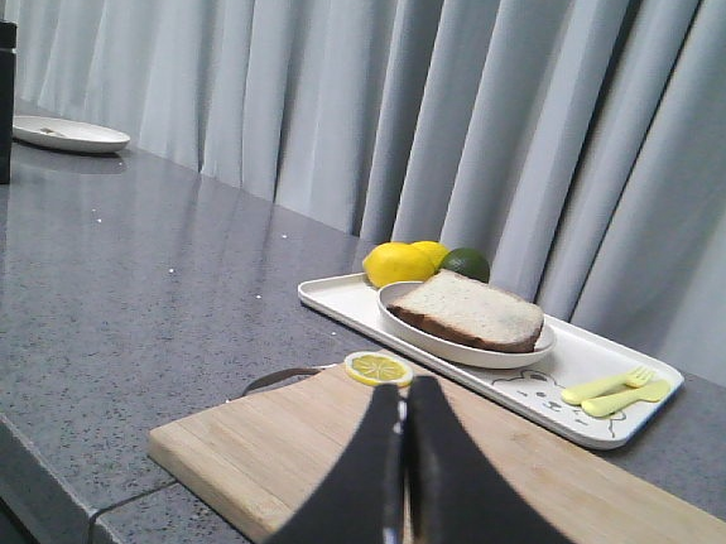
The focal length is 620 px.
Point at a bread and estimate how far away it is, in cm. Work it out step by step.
Position in the image: (456, 308)
Opposite edges: (410, 292), (536, 336)
Apparent span = sqrt((536 - 410)^2 + (336 - 292)^2) = 133 px
Real span ≈ 13.7 cm
Distance = focal length * real span / apparent span = 620 * 13.7 / 133 = 63.9 cm
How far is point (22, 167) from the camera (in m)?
1.000
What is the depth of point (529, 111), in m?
0.871
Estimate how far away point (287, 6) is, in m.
1.087
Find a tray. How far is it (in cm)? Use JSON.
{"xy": [582, 356], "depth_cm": 69.9}
